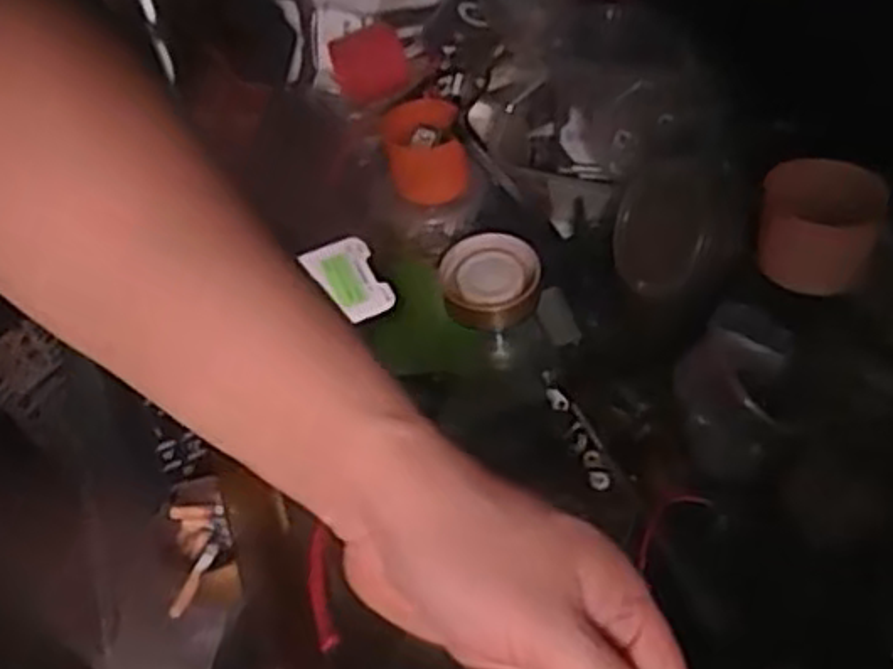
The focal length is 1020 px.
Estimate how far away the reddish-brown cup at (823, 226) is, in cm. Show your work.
Edges: (821, 158), (821, 296)
Real span: about 7.4 cm
Span in the image = 296 - 158 = 138 px
Distance from the camera = focal length * real span / span in the image = 1020 * 7.4 / 138 = 54.7 cm
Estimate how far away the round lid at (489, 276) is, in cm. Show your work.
Edges: (437, 280), (541, 280)
Real span: about 6.5 cm
Span in the image = 541 - 437 = 104 px
Distance from the camera = focal length * real span / span in the image = 1020 * 6.5 / 104 = 63.8 cm
